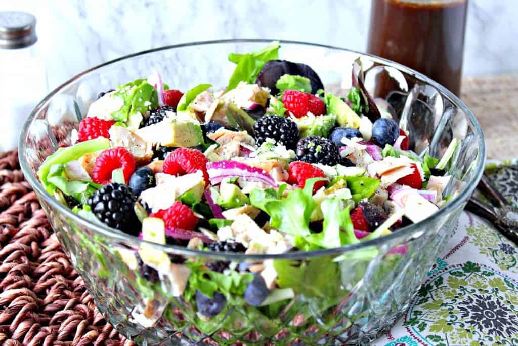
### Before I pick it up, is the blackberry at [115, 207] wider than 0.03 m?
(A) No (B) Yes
A

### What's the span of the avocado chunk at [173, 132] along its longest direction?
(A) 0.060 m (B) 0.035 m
B

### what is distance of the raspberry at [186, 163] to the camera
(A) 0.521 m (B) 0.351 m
A

